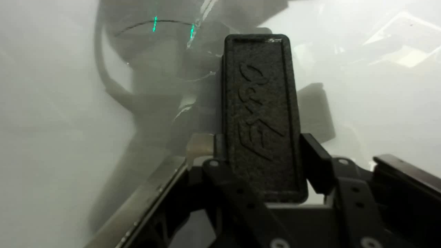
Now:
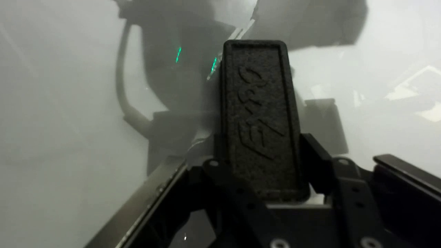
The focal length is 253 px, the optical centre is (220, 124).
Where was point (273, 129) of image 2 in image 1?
moved
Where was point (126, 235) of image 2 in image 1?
on the gripper
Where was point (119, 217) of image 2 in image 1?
on the gripper
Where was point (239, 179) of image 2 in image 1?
on the gripper
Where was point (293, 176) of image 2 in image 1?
moved
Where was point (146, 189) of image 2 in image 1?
on the gripper
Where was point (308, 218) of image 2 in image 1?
on the gripper
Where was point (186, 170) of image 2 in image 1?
on the gripper
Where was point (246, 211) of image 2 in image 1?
on the gripper
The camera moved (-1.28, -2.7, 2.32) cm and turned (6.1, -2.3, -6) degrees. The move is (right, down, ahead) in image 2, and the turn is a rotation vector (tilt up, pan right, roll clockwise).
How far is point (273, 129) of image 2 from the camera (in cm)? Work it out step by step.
Match in image 1: it moved, so can't triangulate
Depth by eye ≈ 15.9 cm
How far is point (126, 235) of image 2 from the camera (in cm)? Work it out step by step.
Match in image 1: it moves with the camera, so can't triangulate
Depth by eye ≈ 7.9 cm
